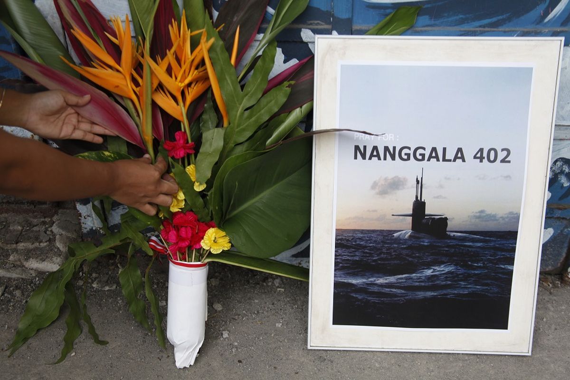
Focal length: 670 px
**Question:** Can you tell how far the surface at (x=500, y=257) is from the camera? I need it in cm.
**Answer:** Depth: 106.6 cm.

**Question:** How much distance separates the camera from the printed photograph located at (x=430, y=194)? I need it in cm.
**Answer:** Approximately 105.2 cm.

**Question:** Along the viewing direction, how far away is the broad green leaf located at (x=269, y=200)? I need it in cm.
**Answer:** I'd estimate 107.2 cm.

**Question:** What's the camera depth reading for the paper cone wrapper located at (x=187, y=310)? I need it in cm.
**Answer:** Its depth is about 104.5 cm.

